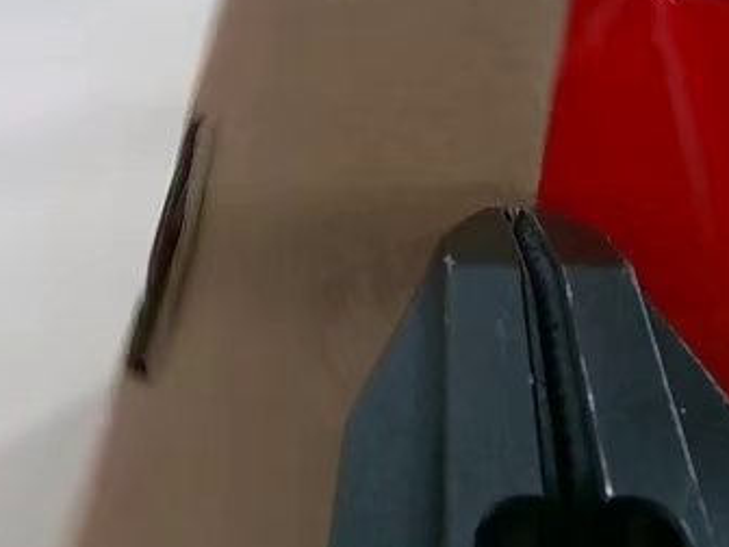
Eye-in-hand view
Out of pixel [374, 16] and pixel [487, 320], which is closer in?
pixel [487, 320]

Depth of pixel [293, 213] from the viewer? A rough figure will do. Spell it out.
eleven centimetres

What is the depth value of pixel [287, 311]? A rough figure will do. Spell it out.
ten centimetres

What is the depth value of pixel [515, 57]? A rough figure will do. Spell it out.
ten centimetres

